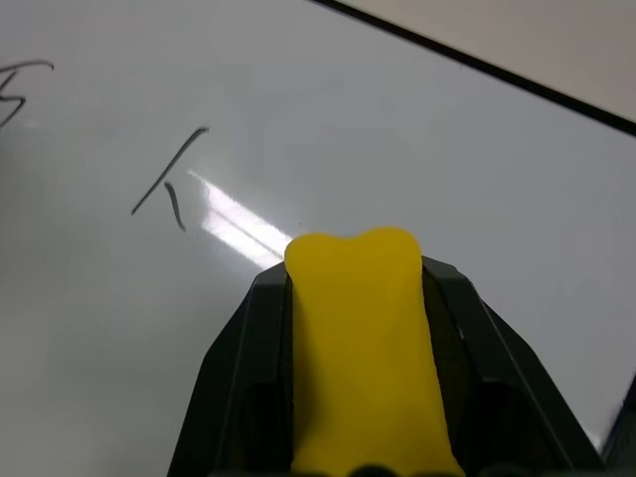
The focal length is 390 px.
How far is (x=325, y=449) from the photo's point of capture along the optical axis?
0.240ft

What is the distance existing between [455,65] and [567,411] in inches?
4.70

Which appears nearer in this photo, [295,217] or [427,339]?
[427,339]

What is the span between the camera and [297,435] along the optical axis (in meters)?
0.075

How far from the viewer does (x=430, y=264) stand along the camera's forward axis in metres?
0.092

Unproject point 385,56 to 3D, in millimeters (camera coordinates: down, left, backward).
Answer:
(-66, -26, -142)

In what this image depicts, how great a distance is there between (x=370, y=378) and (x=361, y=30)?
5.01 inches

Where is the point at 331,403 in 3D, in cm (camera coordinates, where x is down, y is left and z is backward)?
(3.3, -0.4, -7.7)

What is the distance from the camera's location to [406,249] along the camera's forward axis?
0.092 m

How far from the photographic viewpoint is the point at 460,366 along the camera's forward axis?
6.6 centimetres

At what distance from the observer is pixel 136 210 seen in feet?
0.418

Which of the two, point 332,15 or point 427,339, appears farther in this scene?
point 332,15

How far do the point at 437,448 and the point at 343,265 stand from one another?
0.041 m

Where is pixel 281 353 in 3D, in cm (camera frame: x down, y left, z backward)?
(1.9, 0.5, -6.6)

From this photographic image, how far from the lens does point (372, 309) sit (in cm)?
8.5

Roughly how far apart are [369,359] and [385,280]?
0.018 m

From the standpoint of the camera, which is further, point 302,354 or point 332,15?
point 332,15

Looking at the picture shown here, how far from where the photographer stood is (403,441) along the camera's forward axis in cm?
7.2

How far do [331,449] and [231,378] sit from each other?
0.086 feet

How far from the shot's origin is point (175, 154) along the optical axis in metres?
0.134

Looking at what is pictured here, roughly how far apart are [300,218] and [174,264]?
41mm
